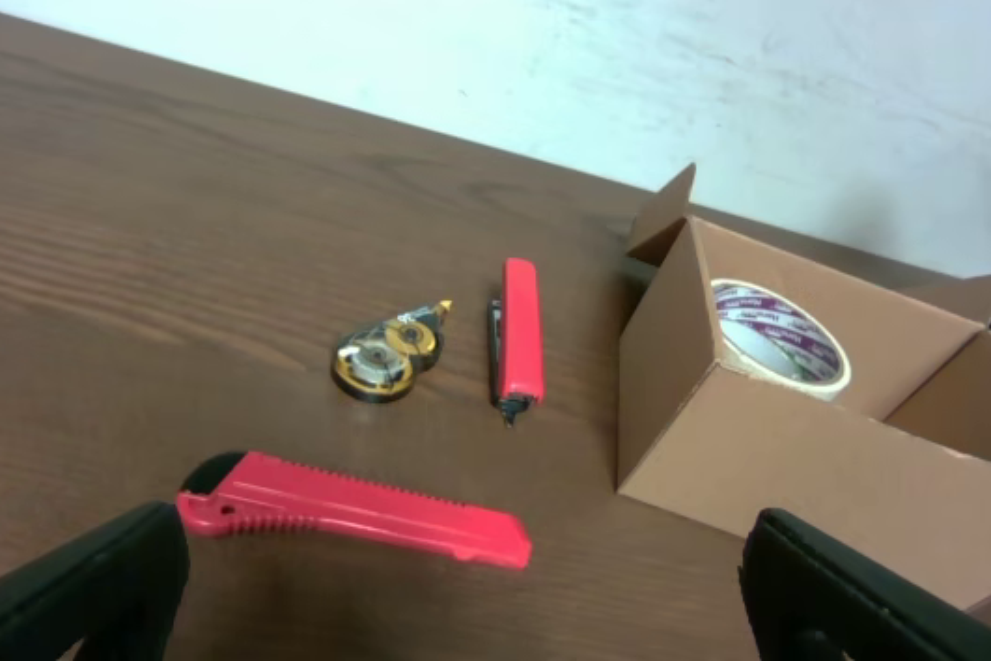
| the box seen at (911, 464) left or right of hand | Right |
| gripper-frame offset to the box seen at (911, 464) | Right: 7.3 inches; down: 3.5 inches; forward: 5.0 inches |
